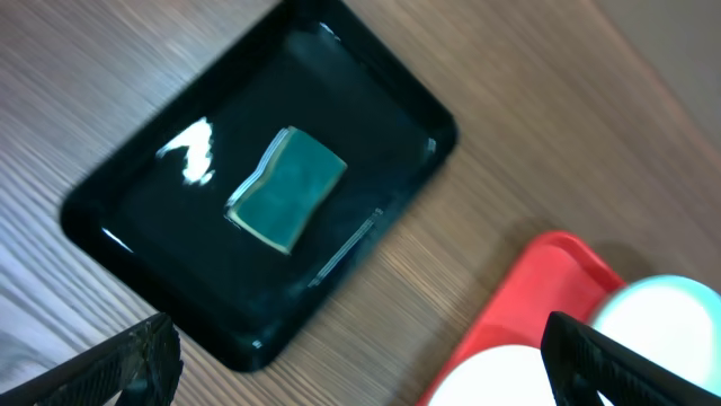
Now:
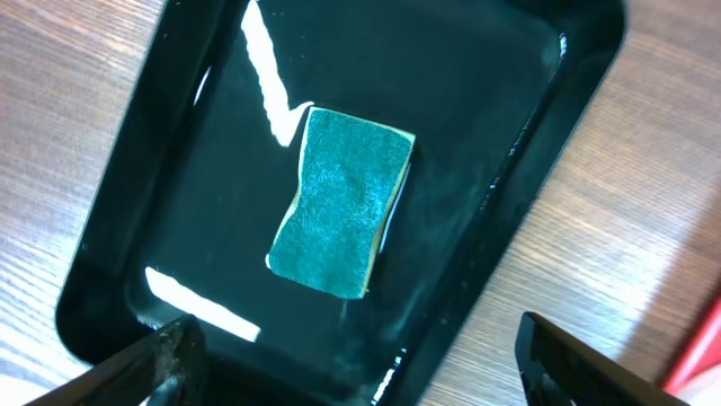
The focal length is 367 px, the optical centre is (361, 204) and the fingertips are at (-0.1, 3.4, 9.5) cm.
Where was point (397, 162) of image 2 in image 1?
[332, 175]
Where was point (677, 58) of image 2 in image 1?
[482, 173]
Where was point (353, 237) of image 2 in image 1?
[293, 210]
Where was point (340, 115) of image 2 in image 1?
[310, 137]
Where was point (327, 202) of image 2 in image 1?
[284, 184]
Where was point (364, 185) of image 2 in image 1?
[310, 181]
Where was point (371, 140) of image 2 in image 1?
[323, 156]
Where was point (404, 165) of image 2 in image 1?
[336, 178]
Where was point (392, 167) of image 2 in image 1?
[329, 176]
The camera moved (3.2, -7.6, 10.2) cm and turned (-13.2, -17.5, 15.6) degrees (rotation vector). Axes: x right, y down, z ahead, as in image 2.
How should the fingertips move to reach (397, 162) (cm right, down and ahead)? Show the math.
Same point in image 1: (332, 175)
Lens distortion: small
With the camera's turn undone = (332, 175) rotated by (13.2, 17.5, -15.6) degrees = (426, 79)
Parallax in y = 79 - 162 = -83 px
Pixels from centre = 79 - 204 = -125 px
Depth = (focal length · move down - pixels from centre · move ahead) / parallax = (367 · (-7.6) - (-125) · 10.2) / (-83) = (-2789.2 - (-1275)) / (-83) = -1514.2 / (-83) = 18.2 cm
Right of the camera = (x - centre x) · depth / focal length = (397 - 361) · 18.2 / 367 = 1.8 cm
Down from the camera = (y - centre y) · depth / focal length = (162 - 204) · 18.2 / 367 = -2.1 cm
From the fingertips = (right, down, depth) - fingertips = (1.8, -2.1, 18.2) - (-0.1, 3.4, 9.5) = (1.9, -5.5, 8.7) cm
Would closing now pinch that exact spot? no
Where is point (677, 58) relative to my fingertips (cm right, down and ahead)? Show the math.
Same point in image 1: (482, 173)
Lens distortion: small
With the camera's turn undone = (482, 173) rotated by (13.2, 17.5, -15.6) degrees = (607, 14)
Parallax in x = 607 - 677 = -70 px
Pixels from centre = 607 - 361 = 246 px
Depth = (focal length · move right - pixels from centre · move ahead) / parallax = (367 · 3.2 - 246 · 10.2) / (-70) = (1174.4 - 2509.2) / (-70) = -1334.8 / (-70) = 19.1 cm
Right of the camera ≈ 16.7 cm
Down from the camera ≈ -7.7 cm
From the fingertips = (right, down, depth) - fingertips = (16.7, -7.7, 19.1) - (-0.1, 3.4, 9.5) = (16.8, -11.1, 9.6) cm
Would closing now pinch that exact spot? no
